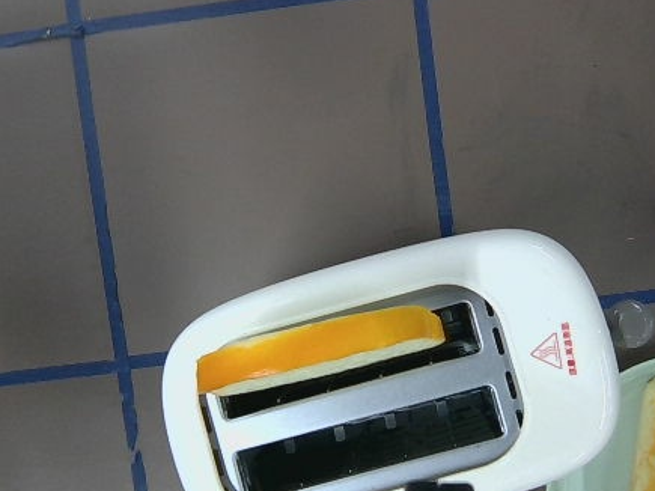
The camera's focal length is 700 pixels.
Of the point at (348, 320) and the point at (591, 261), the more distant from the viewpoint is the point at (591, 261).
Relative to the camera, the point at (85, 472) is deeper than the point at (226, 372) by 24.9 centimeters.
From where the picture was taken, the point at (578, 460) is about 31.7 centimeters away.
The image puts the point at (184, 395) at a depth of 34.2 centimeters.
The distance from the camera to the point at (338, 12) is 49.2 centimeters.
